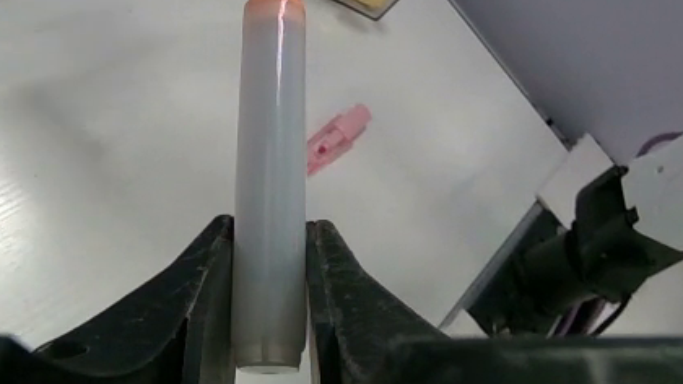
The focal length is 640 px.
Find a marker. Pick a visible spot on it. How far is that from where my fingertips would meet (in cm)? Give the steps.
Where the fingertips would meet: pixel (273, 229), depth ≈ 14.9 cm
Marker: pixel (267, 326), depth ≈ 11.4 cm
Ahead = object depth − fingertip depth = 11.4 − 14.9 = -3.5 cm
Right of the fingertips ≈ 0.0 cm
Down from the fingertips ≈ 1.4 cm
Distance = √(ahead² + right² + down²) = √((-3.5)² + 0.0² + 1.4²) = 3.8 cm
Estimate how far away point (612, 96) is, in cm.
77.5
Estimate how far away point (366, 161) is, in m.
0.56
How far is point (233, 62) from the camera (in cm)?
53.0
